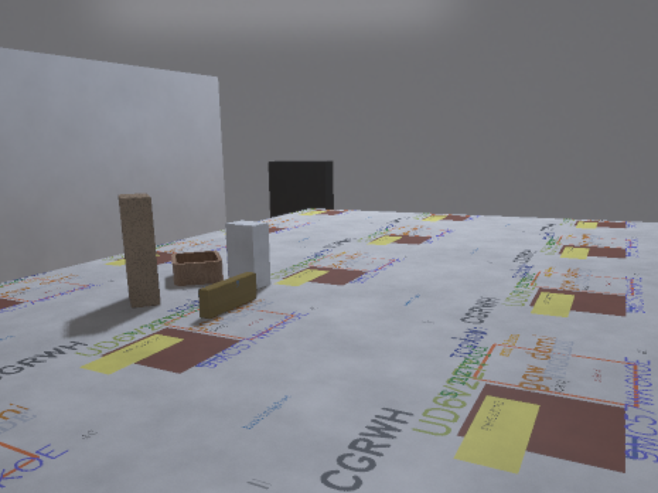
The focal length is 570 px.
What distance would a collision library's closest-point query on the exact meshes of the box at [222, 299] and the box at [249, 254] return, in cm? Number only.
3.1
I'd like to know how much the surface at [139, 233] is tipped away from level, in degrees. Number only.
90
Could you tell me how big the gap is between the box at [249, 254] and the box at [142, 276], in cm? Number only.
8.6
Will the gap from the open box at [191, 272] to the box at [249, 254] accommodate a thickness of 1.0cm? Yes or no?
Yes
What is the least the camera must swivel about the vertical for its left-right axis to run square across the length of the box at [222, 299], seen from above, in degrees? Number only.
27
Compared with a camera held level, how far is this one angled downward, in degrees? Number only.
10
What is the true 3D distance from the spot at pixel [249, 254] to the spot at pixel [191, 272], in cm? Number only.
8.4
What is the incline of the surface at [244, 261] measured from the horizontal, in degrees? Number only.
90
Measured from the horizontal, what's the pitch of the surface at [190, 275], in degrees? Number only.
90
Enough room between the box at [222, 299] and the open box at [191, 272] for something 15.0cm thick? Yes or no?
No
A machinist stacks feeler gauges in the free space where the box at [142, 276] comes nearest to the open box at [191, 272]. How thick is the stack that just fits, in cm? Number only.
4.1
